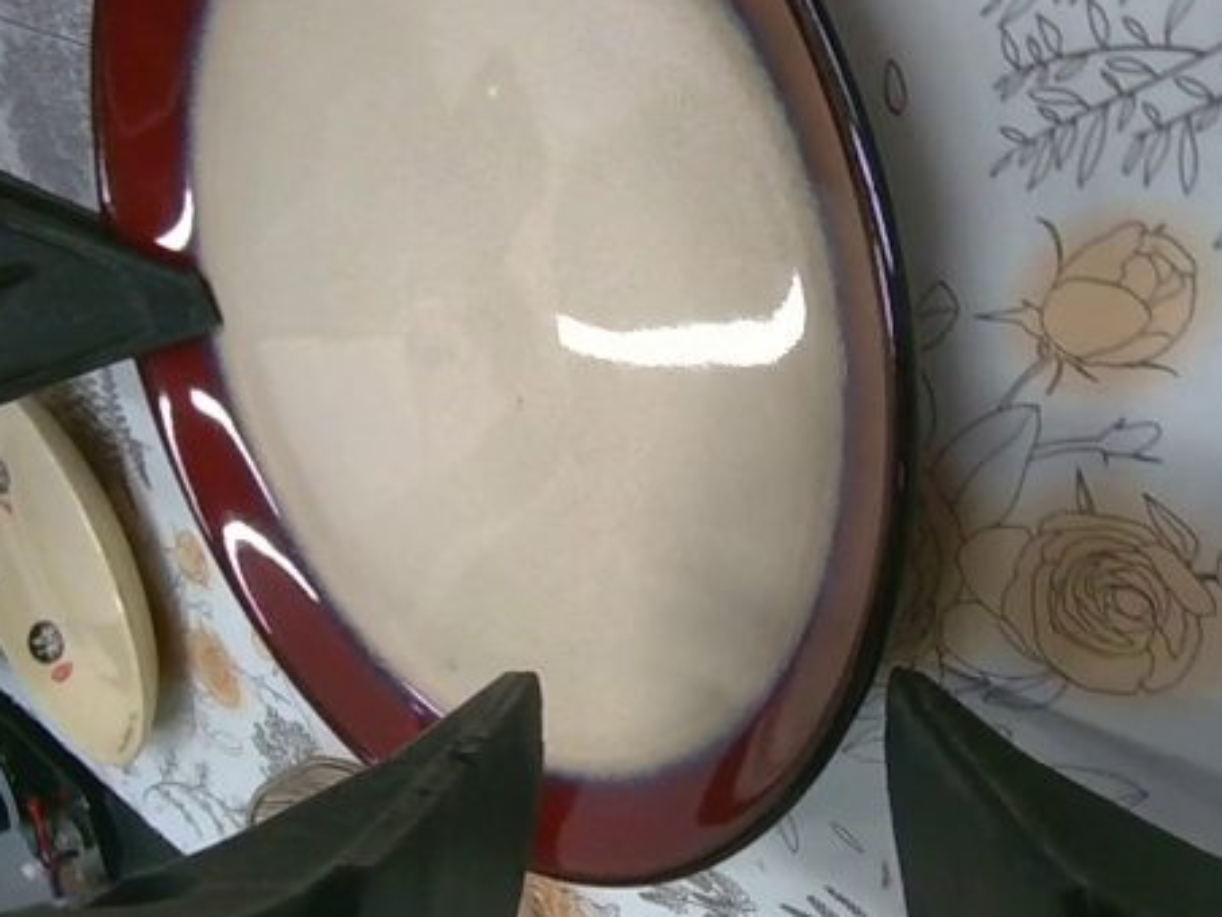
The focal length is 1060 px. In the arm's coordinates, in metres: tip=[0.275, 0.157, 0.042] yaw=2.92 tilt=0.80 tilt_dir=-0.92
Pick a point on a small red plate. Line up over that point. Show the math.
Small red plate: pixel (662, 823)
Spot straight below the gripper: (789, 647)
Gap right in the image ≈ -0.020 m
Gap up in the image ≈ -0.038 m
Image right, in the arm's axes = (cos(yaw), sin(yaw)) = (cos(2.92), sin(2.92)) = (-0.976, 0.220)
Image up, in the arm's axes = (-sin(yaw), cos(yaw)) = (-0.220, -0.976)
Move = gap right × image right + gap up × image up = -0.020 × (-0.976, 0.220) + (-0.038) × (-0.220, -0.976) = (0.028, 0.033) m
New position = tip + move = (0.275, 0.157) + (0.028, 0.033) = (0.303, 0.190) m
Length of the move = √(0.028² + 0.033²) = 0.043 m
Lined up before the move (within 0.02 m)? 0.043 ≥ 0.02, so no
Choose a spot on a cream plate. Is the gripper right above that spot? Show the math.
Cream plate: pixel (47, 554)
Spot straight below the gripper: (789, 647)
Gap right in the image ≈ -0.341 m
Gap up in the image ≈ -0.073 m (measured in the arm's xy plane; from this camera angle, the point appears above the landing spot)
Image right, in the arm's axes = (cos(yaw), sin(yaw)) = (cos(2.92), sin(2.92)) = (-0.976, 0.220)
Image up, in the arm's axes = (-sin(yaw), cos(yaw)) = (-0.220, -0.976)
Move = gap right × image right + gap up × image up = -0.341 × (-0.976, 0.220) + (-0.073) × (-0.220, -0.976) = (0.349, -0.004) m
New position = tip + move = (0.275, 0.157) + (0.349, -0.004) = (0.624, 0.153) m
Length of the move = √(0.349² + (-0.004)²) = 0.349 m
Lined up (within 0.02 m)? 0.349 ≥ 0.02, so no
